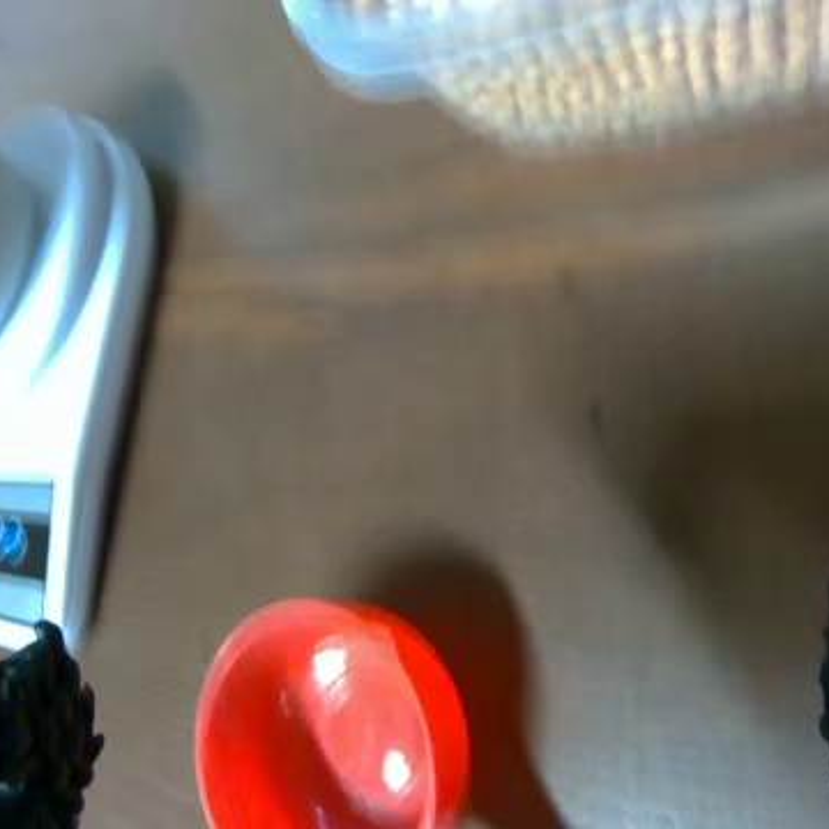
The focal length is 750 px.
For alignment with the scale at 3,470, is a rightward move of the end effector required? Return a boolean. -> false
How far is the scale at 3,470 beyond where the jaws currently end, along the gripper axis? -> In the pointing direction, the distance still to close between the jaws and the scale at 3,470 is 0.183 meters.
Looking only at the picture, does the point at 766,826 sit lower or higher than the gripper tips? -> In the picture, the point at 766,826 appears lower than the gripper tips.
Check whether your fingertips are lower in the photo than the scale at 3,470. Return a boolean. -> True.
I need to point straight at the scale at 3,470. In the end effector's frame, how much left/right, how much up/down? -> The in-plane displacement from the gripper axis to the scale at 3,470 amounts to 0.168 meters left and 0.071 meters down.
